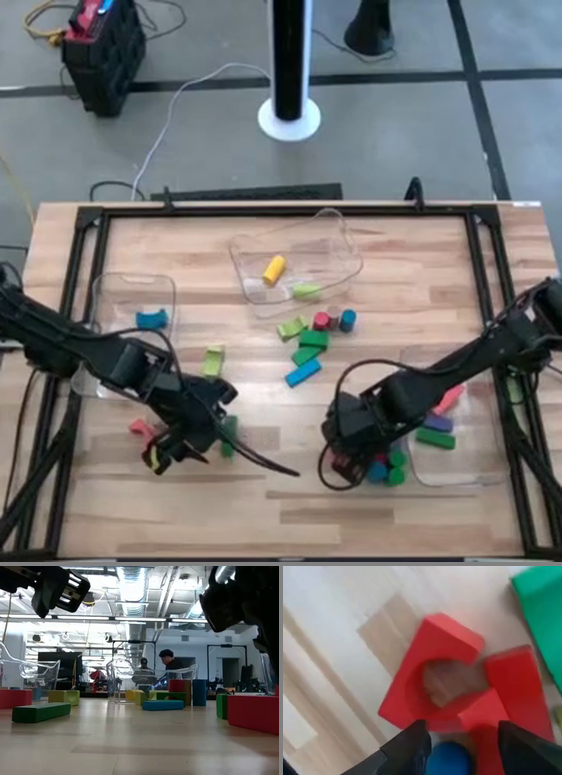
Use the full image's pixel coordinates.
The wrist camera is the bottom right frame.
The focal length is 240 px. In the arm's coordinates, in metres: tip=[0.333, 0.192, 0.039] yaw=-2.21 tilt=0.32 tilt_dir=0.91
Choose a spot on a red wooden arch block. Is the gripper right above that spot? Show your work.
Red wooden arch block: pixel (409, 674)
Spot straight below the gripper: (464, 728)
Offset right in the picture ≈ -0.031 m
Offset up in the picture ≈ 0.021 m
Picture right, in the arm's axes = (cos(yaw), sin(yaw)) = (cos(-2.21), sin(-2.21)) = (-0.597, -0.803)
Picture up, in the arm's axes = (-sin(yaw), cos(yaw)) = (0.803, -0.597)
Move = offset right × picture right + offset up × picture up = -0.031 × (-0.597, -0.803) + 0.021 × (0.803, -0.597) = (0.035, 0.012) m
New position = tip + move = (0.333, 0.192) + (0.035, 0.012) = (0.368, 0.204) m
Distance to move = √(0.035² + 0.012²) = 0.037 m
Lined up (within 0.02 m)? 0.037 ≥ 0.02, so no
